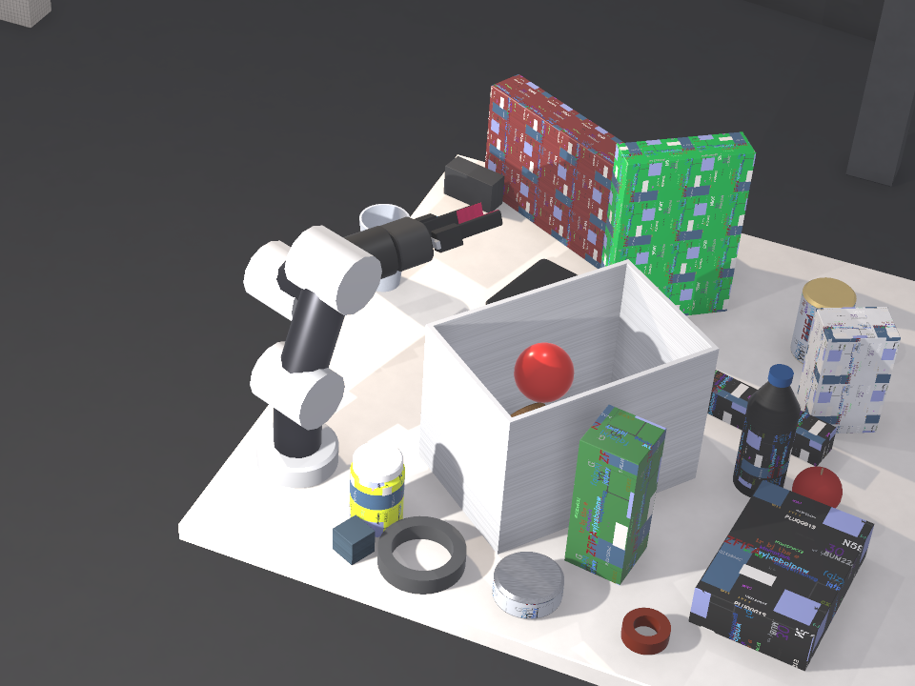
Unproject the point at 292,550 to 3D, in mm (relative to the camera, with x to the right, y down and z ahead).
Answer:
(-203, 254, 2318)

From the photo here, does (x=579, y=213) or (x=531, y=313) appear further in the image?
(x=579, y=213)

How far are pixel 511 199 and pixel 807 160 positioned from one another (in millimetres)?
1763

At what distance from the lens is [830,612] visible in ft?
7.328

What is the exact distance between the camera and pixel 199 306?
12.898ft

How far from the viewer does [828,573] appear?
7.392 ft

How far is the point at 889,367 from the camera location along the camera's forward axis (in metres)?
2.465

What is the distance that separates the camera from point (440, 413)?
2359 mm

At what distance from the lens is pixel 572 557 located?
7.603 ft

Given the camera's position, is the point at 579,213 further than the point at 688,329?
Yes

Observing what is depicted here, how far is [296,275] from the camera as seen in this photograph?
89.88 inches

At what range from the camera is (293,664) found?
3.208 meters

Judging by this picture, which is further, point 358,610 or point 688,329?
point 358,610

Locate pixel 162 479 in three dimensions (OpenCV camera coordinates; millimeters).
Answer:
(-551, 256, 3533)

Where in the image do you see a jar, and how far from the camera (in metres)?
(377,485), 2.281 metres

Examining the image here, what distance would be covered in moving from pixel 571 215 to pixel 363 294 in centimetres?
58.1

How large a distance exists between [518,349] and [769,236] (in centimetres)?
191.9

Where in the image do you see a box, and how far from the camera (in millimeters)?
(848, 367), 2458 millimeters

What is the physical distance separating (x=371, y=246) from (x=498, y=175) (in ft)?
1.644
